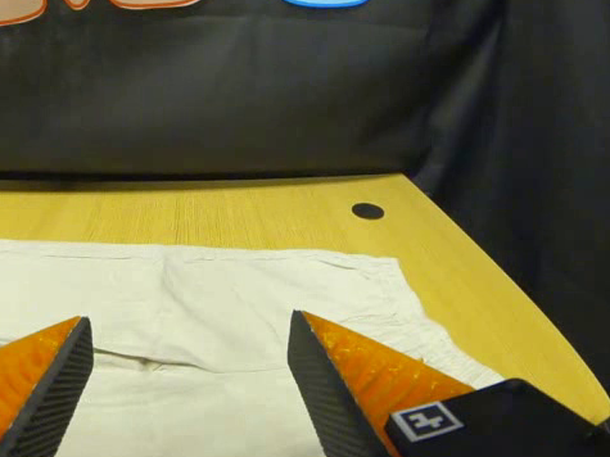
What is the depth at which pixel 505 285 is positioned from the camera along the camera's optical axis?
0.550 m

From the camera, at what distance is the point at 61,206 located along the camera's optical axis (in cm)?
53.0

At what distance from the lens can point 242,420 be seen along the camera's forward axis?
318 millimetres

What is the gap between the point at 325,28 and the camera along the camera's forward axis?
22.35 inches

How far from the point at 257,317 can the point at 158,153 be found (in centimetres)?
34.1

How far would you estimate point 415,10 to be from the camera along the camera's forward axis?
606mm

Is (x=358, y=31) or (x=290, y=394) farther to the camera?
(x=358, y=31)

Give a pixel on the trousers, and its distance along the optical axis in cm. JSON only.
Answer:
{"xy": [134, 317], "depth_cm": 38.4}

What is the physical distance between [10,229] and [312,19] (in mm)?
566

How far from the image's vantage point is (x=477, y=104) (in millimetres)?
778

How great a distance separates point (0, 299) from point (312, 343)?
14.89 inches

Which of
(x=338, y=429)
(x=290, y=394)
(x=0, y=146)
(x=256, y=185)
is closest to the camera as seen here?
(x=338, y=429)

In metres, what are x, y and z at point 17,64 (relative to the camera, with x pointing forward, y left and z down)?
(0.419, 0.389, -0.247)

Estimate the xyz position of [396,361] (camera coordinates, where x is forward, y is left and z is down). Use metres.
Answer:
(0.129, -0.032, 0.050)

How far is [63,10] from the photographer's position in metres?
0.402

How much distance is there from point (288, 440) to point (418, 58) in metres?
0.672

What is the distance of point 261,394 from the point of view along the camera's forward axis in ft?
1.134
